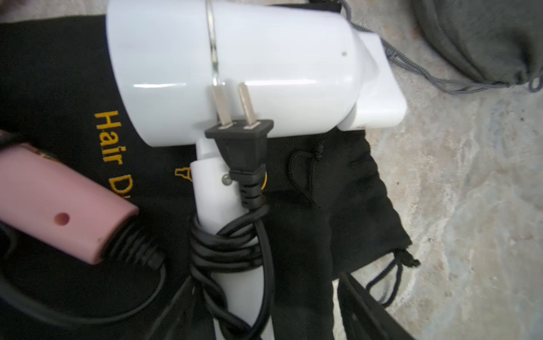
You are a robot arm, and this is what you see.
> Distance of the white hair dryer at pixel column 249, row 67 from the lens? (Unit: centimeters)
8.7 centimeters.
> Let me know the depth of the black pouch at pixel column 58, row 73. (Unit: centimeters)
12.3 centimeters.
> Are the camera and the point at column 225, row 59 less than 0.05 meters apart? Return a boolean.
False
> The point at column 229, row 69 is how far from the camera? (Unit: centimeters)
8.5 centimeters.
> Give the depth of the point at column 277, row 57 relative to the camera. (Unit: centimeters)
9.0 centimeters.
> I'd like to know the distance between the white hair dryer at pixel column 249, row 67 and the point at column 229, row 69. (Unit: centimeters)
0.9 centimeters.
